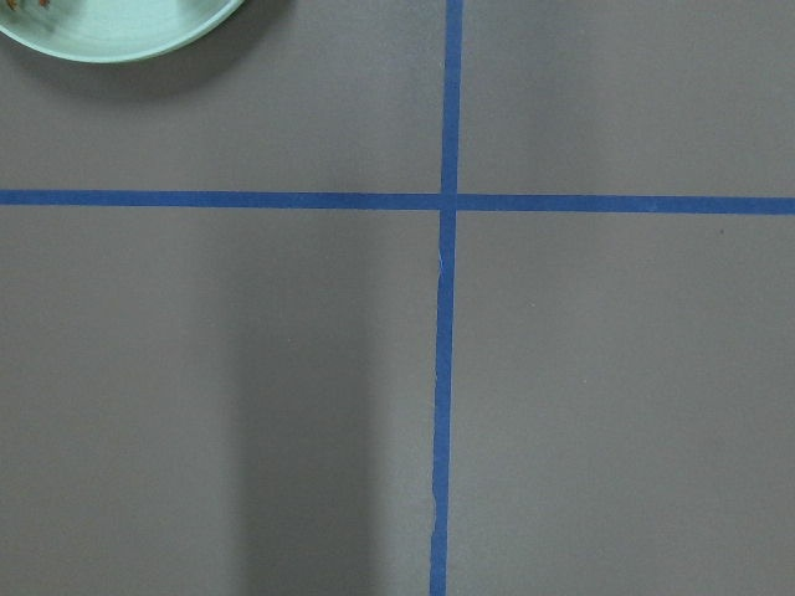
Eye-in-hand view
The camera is 362 millimeters above the table.
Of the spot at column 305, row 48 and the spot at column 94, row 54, the spot at column 94, row 54 is higher.
